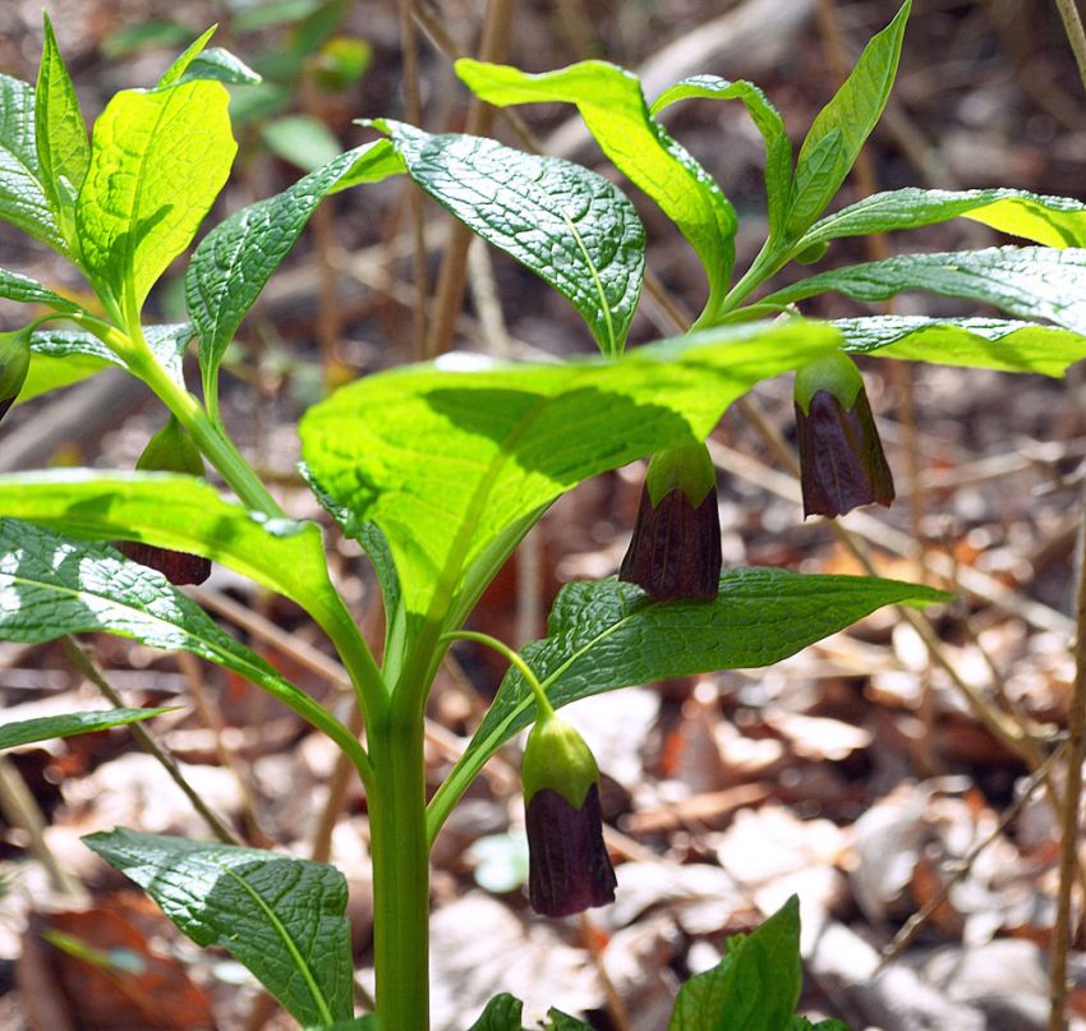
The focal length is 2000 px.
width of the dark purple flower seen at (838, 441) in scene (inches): 0.4
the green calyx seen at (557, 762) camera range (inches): 9.6
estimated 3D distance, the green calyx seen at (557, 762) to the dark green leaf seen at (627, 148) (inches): 3.1
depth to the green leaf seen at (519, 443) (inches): 8.7
